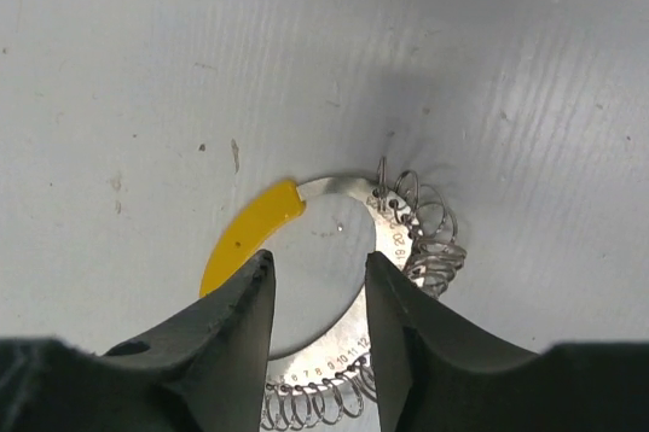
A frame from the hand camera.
Operator: What's the range from the camera to the yellow segment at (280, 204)?
[a] 21.1 centimetres
[b] 12.1 centimetres
Robot: a
Operator: Checking alignment with the yellow segment: does the arm go left or right?
[a] left
[b] right
Robot: a
